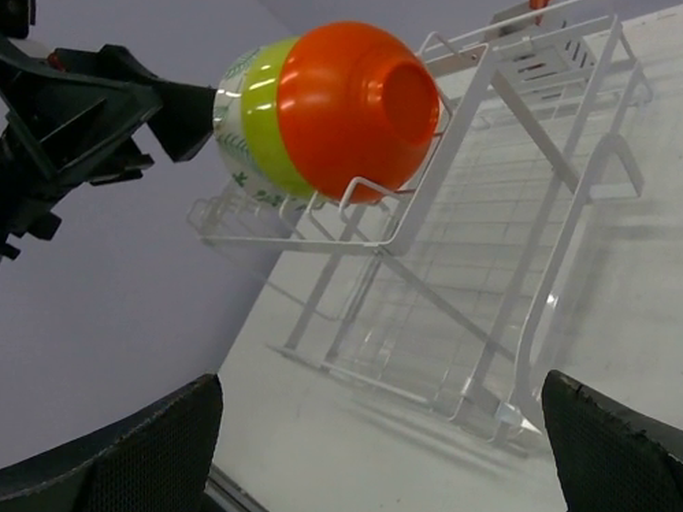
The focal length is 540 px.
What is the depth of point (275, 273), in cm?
93.4
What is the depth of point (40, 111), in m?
0.32
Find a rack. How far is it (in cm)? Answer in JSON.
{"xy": [479, 264], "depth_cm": 60.6}
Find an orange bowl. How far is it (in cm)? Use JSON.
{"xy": [357, 99], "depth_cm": 29.7}
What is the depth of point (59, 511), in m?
0.07
